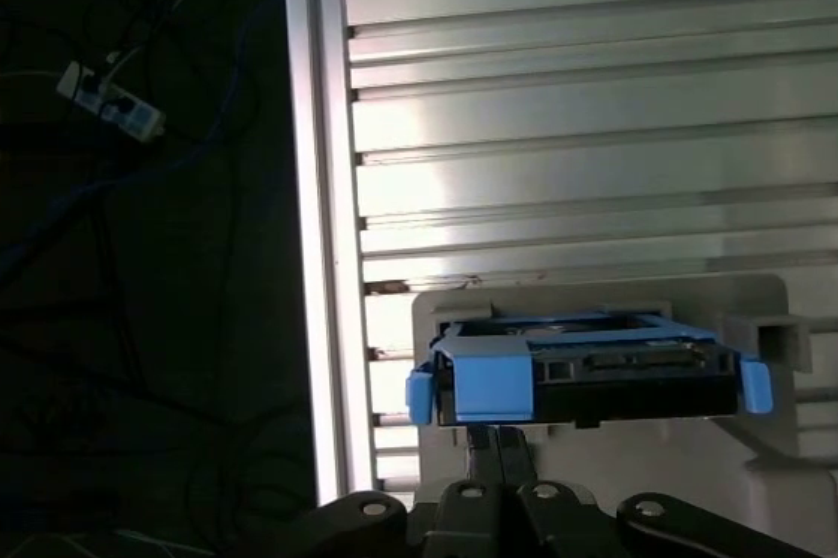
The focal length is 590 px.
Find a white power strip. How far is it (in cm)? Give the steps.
Location: (112, 103)
Edge pixels: (63, 76), (162, 133)
Apparent size = √((162 − 63)² + (133 − 76)²) = 114 px
Actual size ≈ 24.0 cm
Depth = focal length × actual size / apparent size = 590 × 24.0 / 114 = 124.2 cm
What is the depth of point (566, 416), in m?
0.198
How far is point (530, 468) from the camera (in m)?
0.134
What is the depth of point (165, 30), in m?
1.229
